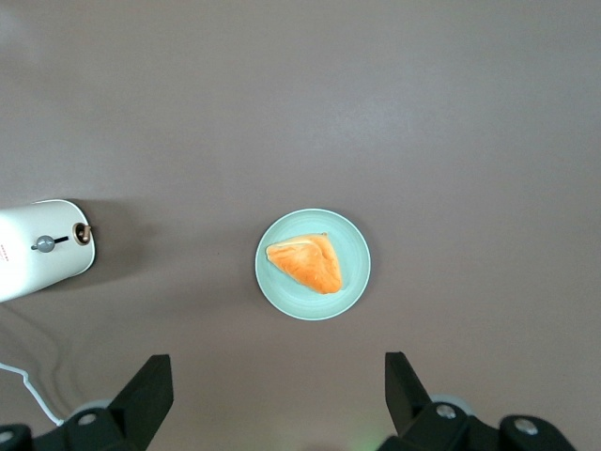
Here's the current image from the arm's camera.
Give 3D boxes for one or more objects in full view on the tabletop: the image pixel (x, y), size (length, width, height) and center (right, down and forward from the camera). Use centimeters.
1. light green plate: [296, 301]; [19.7, 19.3, 1.5]; [2.2, 6.9, 63.9] cm

